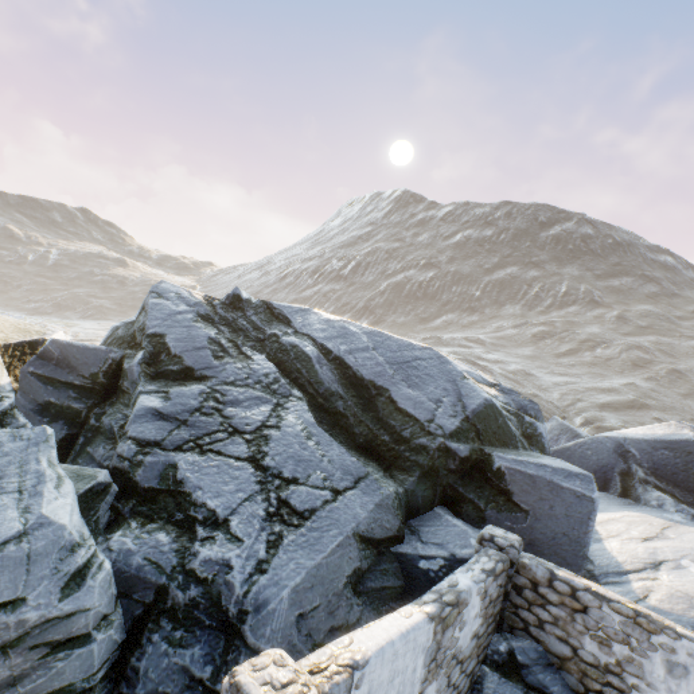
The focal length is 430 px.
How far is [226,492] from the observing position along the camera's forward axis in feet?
27.2

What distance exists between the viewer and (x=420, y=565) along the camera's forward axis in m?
9.54

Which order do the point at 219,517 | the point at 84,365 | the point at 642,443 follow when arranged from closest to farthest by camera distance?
the point at 219,517 → the point at 84,365 → the point at 642,443

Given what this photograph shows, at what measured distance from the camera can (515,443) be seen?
1369 cm

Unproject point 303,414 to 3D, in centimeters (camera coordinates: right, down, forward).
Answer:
(-112, 170, 1067)

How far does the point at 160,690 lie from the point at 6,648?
8.25 ft

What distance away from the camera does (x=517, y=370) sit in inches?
1765

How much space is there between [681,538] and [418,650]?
9.49m

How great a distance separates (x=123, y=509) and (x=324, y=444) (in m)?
4.43

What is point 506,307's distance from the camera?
7421 cm

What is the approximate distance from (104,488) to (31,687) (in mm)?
3596

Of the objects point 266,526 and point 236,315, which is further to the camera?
point 236,315

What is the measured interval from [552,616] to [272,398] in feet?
23.6

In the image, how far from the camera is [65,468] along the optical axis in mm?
8937

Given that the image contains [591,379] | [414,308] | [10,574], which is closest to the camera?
[10,574]

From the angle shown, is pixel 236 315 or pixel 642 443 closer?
pixel 236 315

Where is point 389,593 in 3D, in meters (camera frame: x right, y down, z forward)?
(0.86, 5.23, 9.28)

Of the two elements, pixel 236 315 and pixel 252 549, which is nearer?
pixel 252 549

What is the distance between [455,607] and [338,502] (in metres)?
2.84

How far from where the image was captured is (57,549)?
607cm

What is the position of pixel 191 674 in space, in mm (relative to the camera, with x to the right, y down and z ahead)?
(-2491, 5212, 6777)

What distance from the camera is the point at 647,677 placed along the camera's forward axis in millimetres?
7158

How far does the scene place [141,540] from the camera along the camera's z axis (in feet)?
25.4
